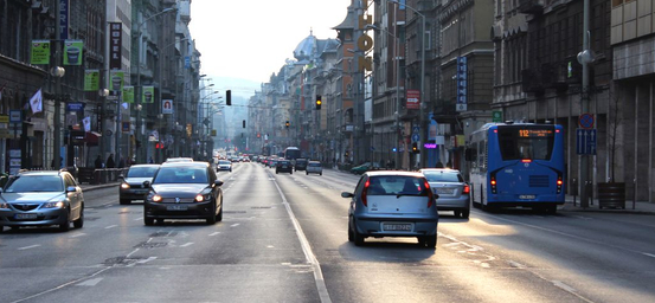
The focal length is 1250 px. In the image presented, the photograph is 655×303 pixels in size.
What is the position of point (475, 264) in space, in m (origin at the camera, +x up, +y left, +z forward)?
(-1.84, -2.41, 20.43)

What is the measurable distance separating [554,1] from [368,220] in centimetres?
3916

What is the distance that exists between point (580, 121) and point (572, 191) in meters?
17.2

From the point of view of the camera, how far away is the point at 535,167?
4074cm

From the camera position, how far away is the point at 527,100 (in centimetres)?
6742

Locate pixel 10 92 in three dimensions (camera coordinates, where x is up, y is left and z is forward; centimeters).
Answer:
(293, 1587, 6215)

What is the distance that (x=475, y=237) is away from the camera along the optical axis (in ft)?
92.0

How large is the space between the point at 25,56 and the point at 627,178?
32.6m

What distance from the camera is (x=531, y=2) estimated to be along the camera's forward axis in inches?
2484

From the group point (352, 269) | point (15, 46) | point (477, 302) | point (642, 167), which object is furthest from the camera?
point (15, 46)

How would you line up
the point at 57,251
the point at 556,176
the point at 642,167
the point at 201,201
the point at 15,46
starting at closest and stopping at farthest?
the point at 57,251 < the point at 201,201 < the point at 556,176 < the point at 642,167 < the point at 15,46

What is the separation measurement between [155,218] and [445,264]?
12280mm

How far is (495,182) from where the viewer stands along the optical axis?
136 feet

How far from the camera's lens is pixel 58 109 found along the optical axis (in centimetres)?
4997

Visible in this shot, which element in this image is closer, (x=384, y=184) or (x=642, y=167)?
(x=384, y=184)

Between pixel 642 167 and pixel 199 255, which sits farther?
pixel 642 167

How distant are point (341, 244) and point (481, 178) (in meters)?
19.7

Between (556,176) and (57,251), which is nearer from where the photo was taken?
(57,251)

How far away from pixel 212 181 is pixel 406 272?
538 inches

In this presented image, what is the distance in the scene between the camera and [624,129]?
52.1 m

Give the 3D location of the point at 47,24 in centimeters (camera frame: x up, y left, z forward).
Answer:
(747, 1640, 7290)

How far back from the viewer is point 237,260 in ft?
67.2

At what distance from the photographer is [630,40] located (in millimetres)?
50666
